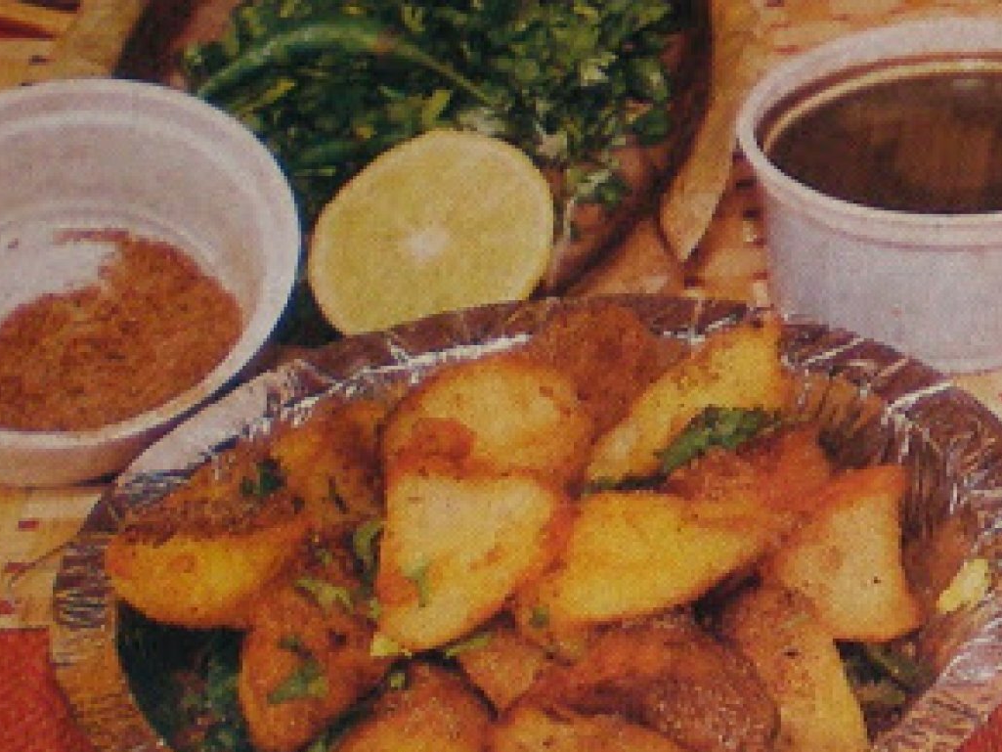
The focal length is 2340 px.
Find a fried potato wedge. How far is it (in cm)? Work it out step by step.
Location: (639, 557)
Opposite edges: (517, 602), (766, 515)
Apparent size = sqrt((766 - 517)**2 + (602 - 515)**2) = 264 px
Physical size ~ 4.0 cm
Depth = focal length * physical size / apparent size = 2340 * 4.0 / 264 = 35.5 cm
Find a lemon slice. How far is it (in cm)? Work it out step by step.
Location: (432, 231)
Opposite edges: (310, 281), (546, 187)
Apparent size = sqrt((546 - 310)**2 + (281 - 187)**2) = 254 px
Physical size ~ 5.1 cm
Depth = focal length * physical size / apparent size = 2340 * 5.1 / 254 = 47.0 cm
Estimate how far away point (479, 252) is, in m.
0.467
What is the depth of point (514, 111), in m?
0.503
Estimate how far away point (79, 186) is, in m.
0.518
